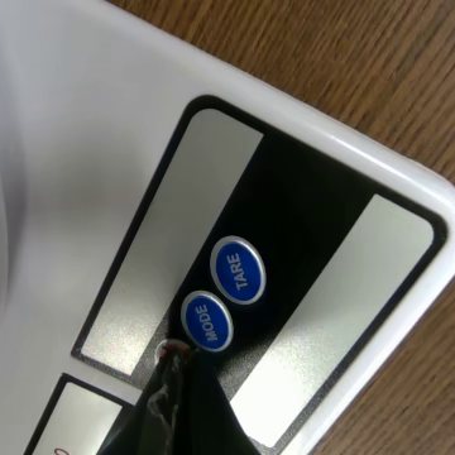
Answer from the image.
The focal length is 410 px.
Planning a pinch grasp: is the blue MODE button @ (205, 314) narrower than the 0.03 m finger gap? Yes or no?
yes
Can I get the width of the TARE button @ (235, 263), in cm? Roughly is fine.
Roughly 1 cm.
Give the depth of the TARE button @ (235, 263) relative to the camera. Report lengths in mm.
85 mm from the camera.
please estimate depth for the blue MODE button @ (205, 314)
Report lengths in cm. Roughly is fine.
Its depth is about 9 cm.
